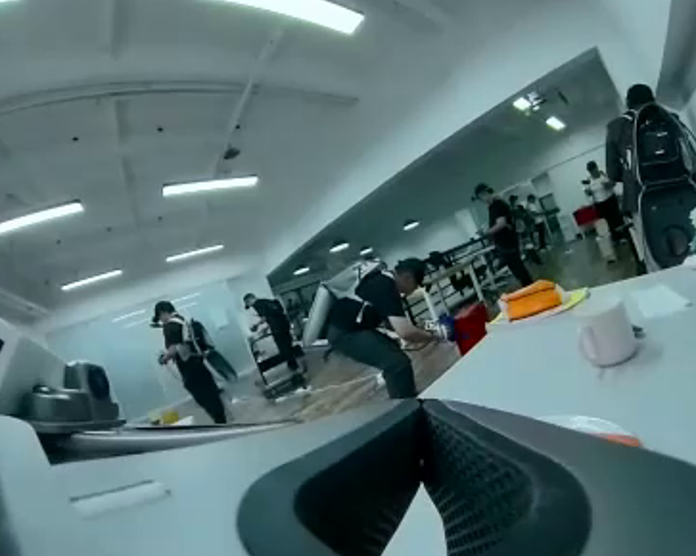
What's the range from the camera to the point at [413, 12] in cm? -> 206.8
Where in the image can you see a plate? -> [606, 430]
How far away does the point at [533, 37] sit from the point where this was shot in cm? -> 159.5
